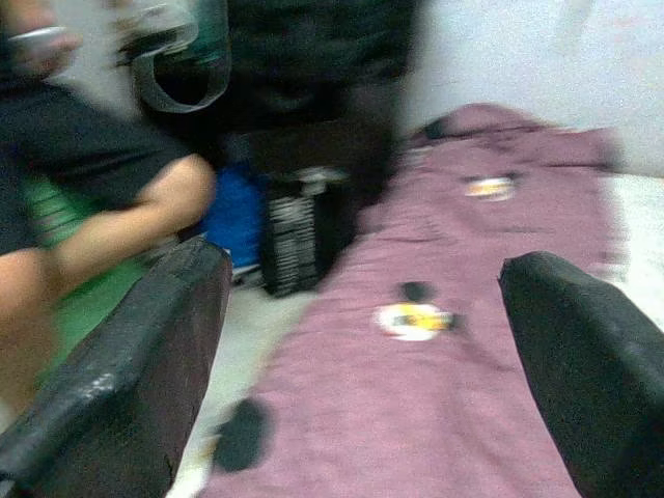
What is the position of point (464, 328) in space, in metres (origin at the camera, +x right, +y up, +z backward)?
(0.187, -0.116, -0.591)

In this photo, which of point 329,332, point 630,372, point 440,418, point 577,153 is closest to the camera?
point 630,372

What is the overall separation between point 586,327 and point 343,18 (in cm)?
89.8

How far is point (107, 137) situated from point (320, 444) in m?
0.71

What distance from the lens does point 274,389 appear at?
53.4 centimetres

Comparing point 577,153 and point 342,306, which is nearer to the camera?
point 342,306

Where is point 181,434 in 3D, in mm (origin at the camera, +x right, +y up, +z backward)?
(-26, -33, -75)

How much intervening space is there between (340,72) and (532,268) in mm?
878

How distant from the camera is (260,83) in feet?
3.18

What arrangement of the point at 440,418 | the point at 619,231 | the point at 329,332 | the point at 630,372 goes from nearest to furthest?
1. the point at 630,372
2. the point at 440,418
3. the point at 329,332
4. the point at 619,231

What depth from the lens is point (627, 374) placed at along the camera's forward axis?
0.06m

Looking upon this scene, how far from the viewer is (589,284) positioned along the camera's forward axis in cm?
7.7

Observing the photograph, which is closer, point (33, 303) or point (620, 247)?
point (33, 303)

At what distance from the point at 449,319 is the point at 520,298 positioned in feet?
1.79

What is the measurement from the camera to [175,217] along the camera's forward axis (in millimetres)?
869

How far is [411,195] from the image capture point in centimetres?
93.6

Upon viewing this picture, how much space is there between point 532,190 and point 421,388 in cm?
59.1

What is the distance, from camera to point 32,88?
0.83 metres

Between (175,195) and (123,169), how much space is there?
110 mm

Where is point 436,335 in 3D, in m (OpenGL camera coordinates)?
(0.147, -0.126, -0.591)

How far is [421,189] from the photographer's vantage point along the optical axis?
37.41 inches

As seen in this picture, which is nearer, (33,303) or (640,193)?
(33,303)

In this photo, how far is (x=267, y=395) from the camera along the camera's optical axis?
20.74 inches
